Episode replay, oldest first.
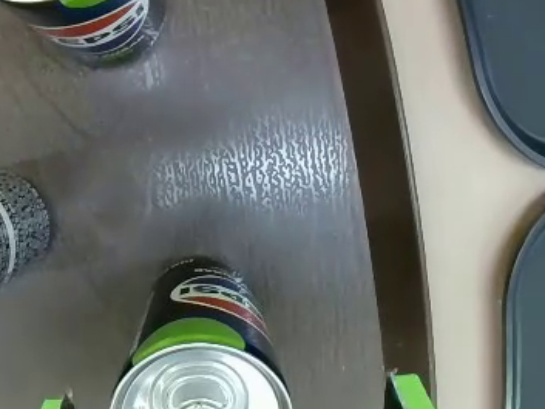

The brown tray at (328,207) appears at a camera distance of 10.3 inches.
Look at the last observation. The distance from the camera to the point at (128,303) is 10.0 inches.
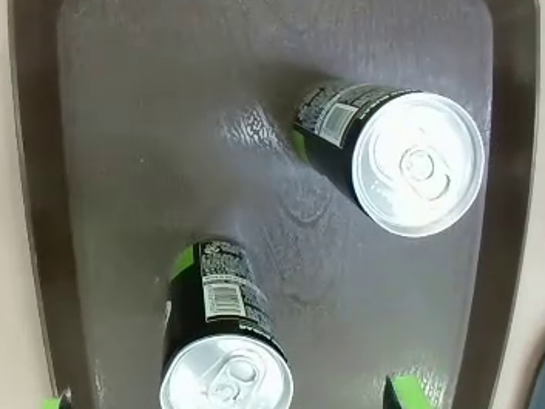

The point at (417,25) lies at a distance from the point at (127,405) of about 11.4 inches.
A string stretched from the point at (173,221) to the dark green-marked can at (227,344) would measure 4.6 inches.
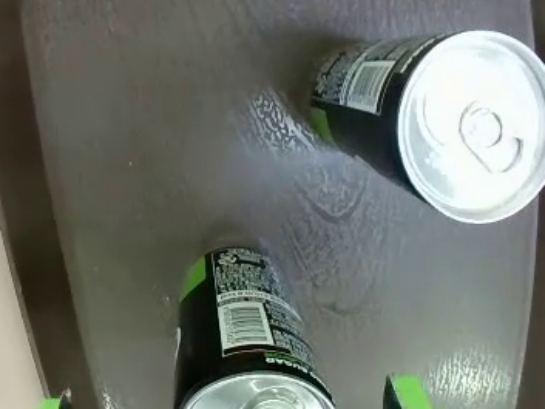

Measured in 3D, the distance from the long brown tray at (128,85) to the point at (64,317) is 4.6 inches.
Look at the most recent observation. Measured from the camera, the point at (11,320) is 10.2 inches away.
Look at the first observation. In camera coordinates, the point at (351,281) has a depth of 10.5 inches.
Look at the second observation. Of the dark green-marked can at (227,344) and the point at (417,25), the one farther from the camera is the point at (417,25).
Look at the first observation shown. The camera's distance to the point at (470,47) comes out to 10.2 inches.
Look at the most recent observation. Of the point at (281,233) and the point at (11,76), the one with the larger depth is the point at (281,233).
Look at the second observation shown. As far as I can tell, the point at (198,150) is 11.7 inches from the camera.
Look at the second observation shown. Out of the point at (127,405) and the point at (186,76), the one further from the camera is the point at (127,405).
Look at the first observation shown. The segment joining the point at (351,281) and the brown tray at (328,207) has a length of 1.5 inches.
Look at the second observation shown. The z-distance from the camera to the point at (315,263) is 12.8 inches.
